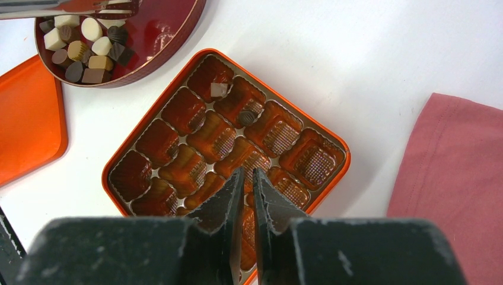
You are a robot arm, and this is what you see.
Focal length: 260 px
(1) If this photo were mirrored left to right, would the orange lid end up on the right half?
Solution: Yes.
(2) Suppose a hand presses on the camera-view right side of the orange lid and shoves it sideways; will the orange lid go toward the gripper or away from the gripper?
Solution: Away from the gripper.
